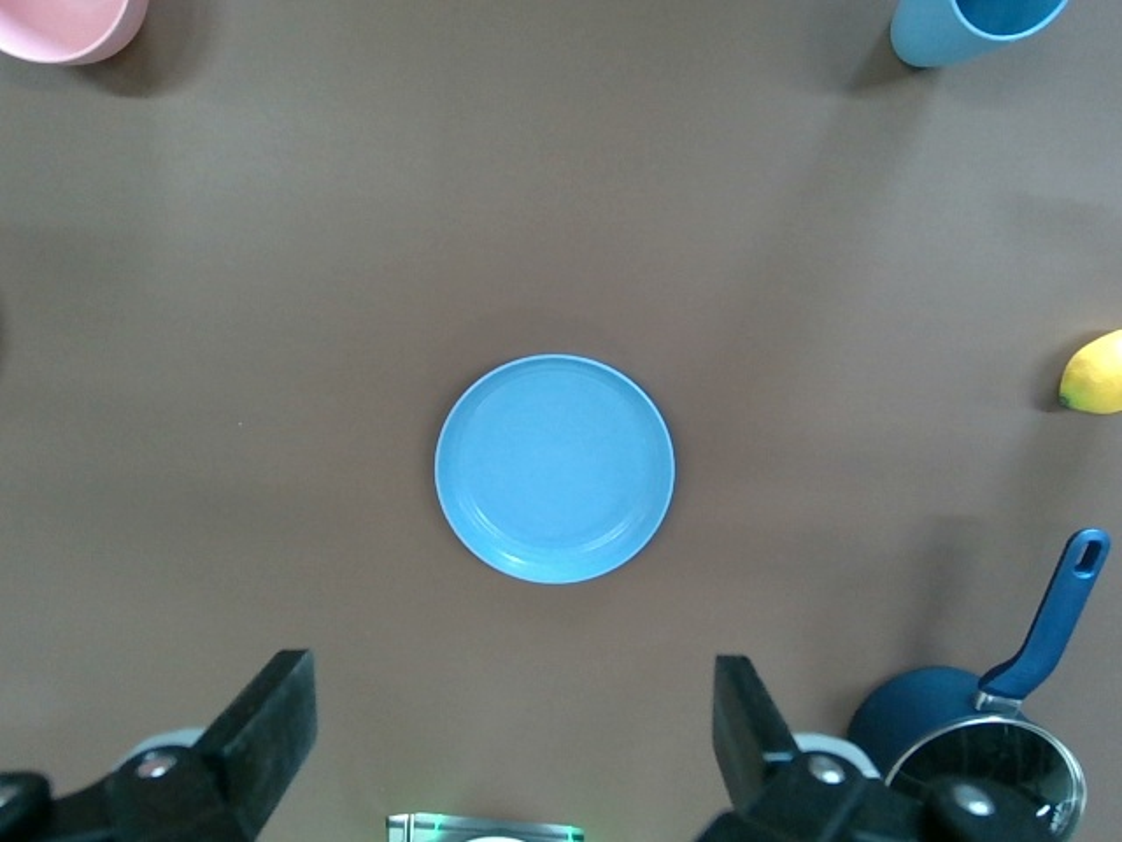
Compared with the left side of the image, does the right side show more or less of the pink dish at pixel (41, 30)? Less.
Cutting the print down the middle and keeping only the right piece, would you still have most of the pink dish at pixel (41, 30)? No.
